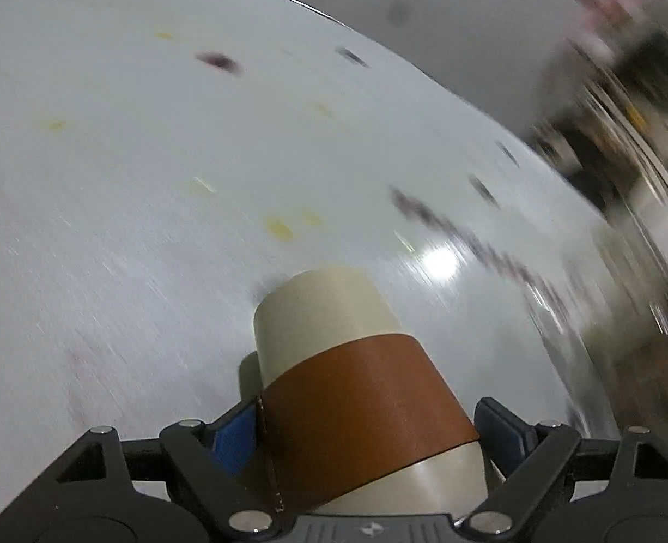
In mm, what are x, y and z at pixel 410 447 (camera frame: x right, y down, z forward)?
(20, 48, 102)

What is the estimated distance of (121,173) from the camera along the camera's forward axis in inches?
7.92

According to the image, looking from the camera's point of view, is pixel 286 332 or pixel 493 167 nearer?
pixel 286 332

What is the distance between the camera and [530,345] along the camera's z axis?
297mm

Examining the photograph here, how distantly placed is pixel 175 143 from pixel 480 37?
1.082 meters

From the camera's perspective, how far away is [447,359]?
24.2 centimetres

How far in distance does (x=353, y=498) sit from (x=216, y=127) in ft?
0.798

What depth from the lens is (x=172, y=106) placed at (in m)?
0.250

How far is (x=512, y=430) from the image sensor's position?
108mm

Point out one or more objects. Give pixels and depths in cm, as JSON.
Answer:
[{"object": "cup", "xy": [356, 402], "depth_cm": 11.4}, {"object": "bench", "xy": [127, 183], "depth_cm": 19.9}]

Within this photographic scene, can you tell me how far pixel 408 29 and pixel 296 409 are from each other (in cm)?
117.0

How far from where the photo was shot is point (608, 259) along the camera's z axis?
0.835 feet

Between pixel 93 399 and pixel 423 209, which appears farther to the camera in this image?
pixel 423 209

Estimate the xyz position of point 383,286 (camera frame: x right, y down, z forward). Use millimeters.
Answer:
(30, 9, 250)

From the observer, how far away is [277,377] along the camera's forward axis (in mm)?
133

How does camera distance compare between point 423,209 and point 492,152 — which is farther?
point 492,152

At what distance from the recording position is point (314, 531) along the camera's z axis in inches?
2.21

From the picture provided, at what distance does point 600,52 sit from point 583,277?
3.459ft
